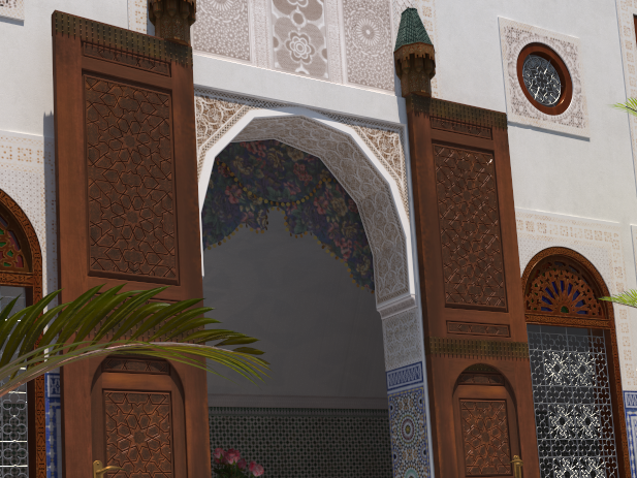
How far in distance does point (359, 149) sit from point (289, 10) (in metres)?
0.67

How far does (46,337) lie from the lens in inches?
92.2

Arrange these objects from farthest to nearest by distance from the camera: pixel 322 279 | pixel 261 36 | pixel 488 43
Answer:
pixel 322 279
pixel 488 43
pixel 261 36

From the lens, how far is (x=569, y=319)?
180 inches

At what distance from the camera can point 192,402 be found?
3.32m

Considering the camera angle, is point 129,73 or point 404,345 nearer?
point 129,73

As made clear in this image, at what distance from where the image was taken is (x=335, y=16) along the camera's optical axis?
14.2 feet

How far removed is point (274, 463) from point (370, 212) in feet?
7.96

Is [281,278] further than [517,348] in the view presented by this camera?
Yes

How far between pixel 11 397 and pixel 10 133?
8.03ft

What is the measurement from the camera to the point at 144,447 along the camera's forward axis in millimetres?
3164

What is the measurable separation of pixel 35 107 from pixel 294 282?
336 centimetres

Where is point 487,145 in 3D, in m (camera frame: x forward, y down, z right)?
(4.52, -0.43, 0.80)

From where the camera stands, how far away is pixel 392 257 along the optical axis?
4.24m

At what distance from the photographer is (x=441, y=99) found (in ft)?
14.6

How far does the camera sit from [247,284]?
6.36 m

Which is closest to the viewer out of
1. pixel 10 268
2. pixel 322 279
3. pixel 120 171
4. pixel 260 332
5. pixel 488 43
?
pixel 10 268

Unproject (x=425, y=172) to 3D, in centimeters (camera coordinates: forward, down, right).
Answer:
(426, -29, 48)

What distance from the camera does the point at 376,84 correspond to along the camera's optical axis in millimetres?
4337

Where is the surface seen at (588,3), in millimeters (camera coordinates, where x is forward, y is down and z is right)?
(5312, -1233, 1443)

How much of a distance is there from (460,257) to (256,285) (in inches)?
95.8

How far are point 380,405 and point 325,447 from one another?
23.2 inches
